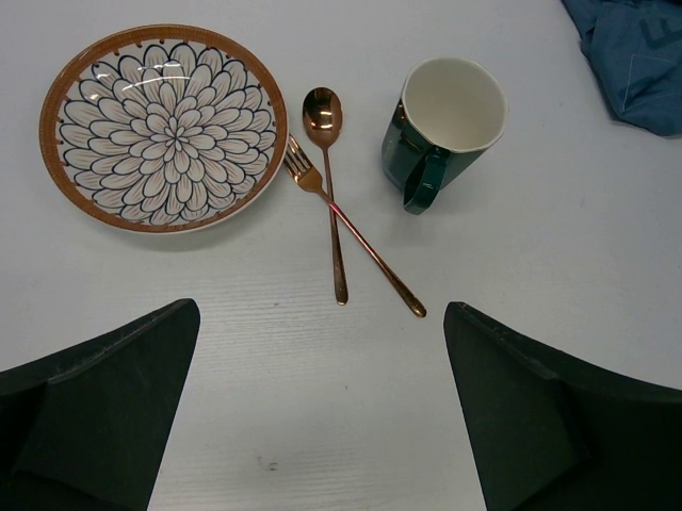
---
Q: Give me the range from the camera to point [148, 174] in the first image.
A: The depth is 37.6 centimetres.
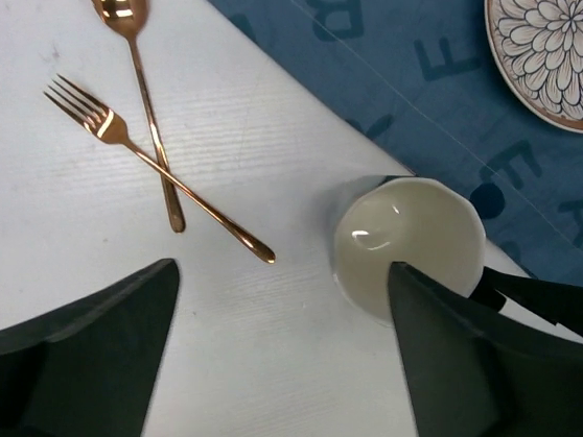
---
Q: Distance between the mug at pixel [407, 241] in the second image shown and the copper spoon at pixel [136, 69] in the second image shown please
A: Estimated: 23.7 centimetres.
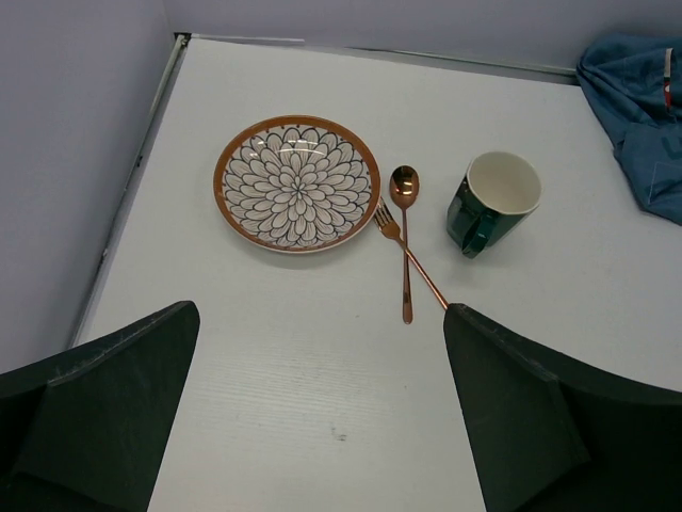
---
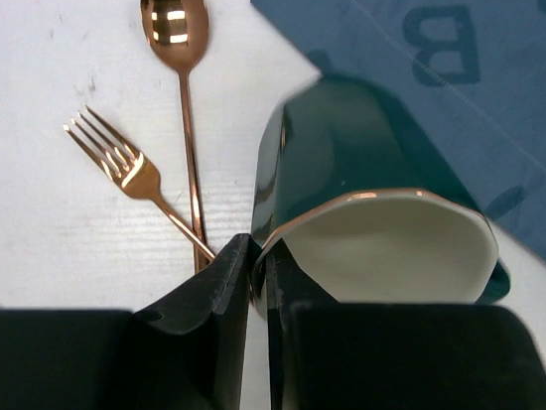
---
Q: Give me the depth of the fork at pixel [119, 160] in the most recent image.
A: Somewhere near 22.8 centimetres.
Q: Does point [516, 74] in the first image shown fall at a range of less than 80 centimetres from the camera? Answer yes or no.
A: yes
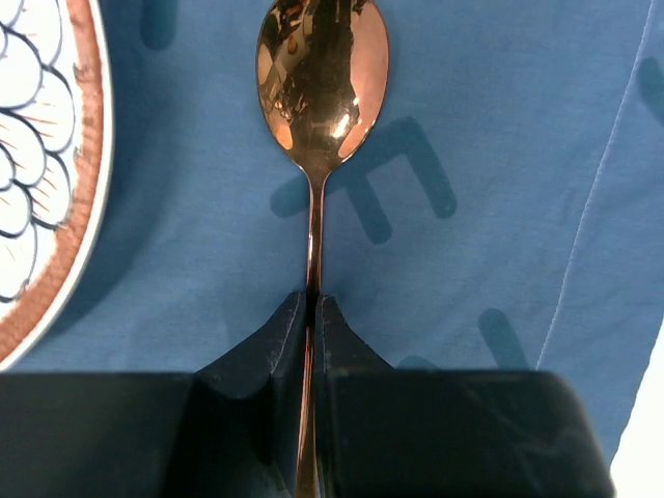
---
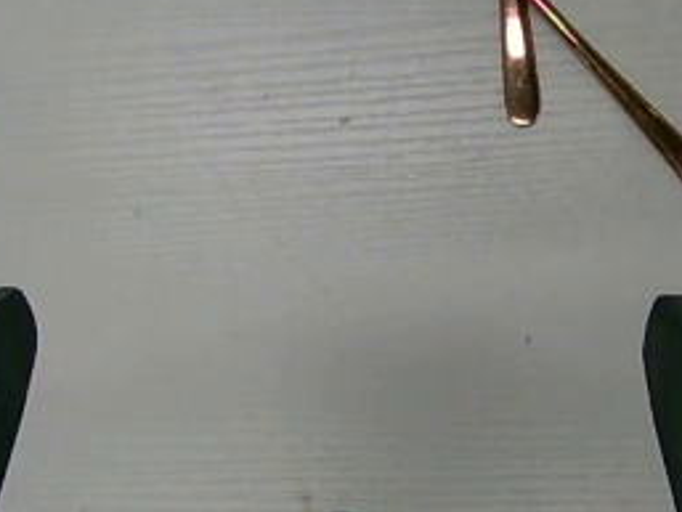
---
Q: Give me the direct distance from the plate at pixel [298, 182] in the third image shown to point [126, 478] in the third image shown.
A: Around 47.4 centimetres, point to point.
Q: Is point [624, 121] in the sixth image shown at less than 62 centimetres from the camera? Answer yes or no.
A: yes
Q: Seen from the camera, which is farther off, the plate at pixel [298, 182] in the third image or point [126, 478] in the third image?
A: I think the plate at pixel [298, 182] in the third image.
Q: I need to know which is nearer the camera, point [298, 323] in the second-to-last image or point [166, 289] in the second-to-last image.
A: Going with point [298, 323] in the second-to-last image.
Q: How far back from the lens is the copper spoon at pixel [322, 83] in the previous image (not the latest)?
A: Around 11.8 centimetres.
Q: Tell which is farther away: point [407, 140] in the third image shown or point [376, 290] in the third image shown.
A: Point [407, 140] in the third image shown, it's more distant.
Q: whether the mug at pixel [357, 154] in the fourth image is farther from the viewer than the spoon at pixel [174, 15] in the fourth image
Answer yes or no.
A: no
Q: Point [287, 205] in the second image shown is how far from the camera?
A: Approximately 34.3 centimetres.
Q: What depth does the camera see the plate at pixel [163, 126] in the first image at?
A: Around 38.9 centimetres.
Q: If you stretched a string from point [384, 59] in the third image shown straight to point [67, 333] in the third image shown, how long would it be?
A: My estimate is 59.2 centimetres.
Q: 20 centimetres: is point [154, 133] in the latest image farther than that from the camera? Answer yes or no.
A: yes
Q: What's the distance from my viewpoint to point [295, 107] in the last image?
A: Close to 33.8 centimetres.
